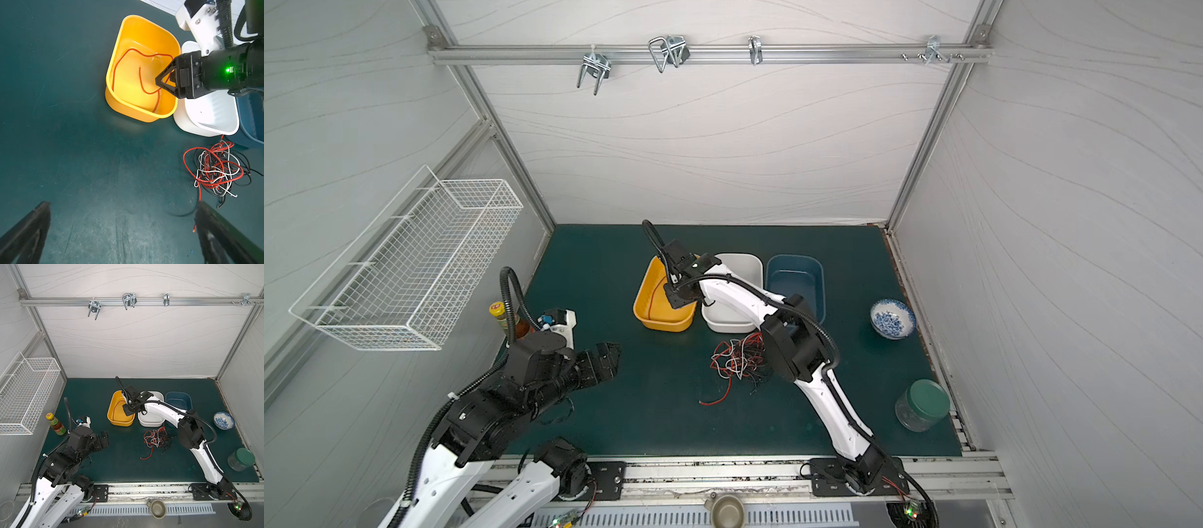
Is the yellow bin at pixel (130, 112) still farther away than 6.9 inches along the line the tool tip is pointing?
Answer: Yes
Relative to my gripper, is the yellow bin at pixel (130, 112) on the left or the right?
Answer: Right
